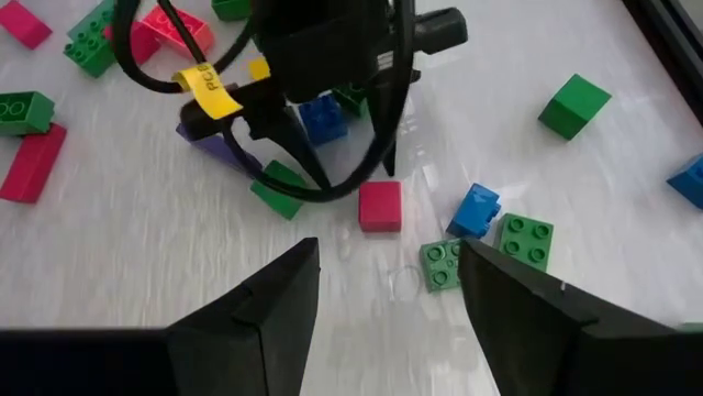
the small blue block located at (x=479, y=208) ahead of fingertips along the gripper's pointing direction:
12.6 centimetres.
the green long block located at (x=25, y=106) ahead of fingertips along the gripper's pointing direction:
22.9 centimetres.
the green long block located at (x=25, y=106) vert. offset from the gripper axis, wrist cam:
Up by 2.3 centimetres.
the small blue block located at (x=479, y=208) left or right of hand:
Right.
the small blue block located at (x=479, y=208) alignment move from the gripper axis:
Right by 7.5 centimetres and down by 3.4 centimetres.
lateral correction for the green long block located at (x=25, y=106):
Left by 30.2 centimetres.
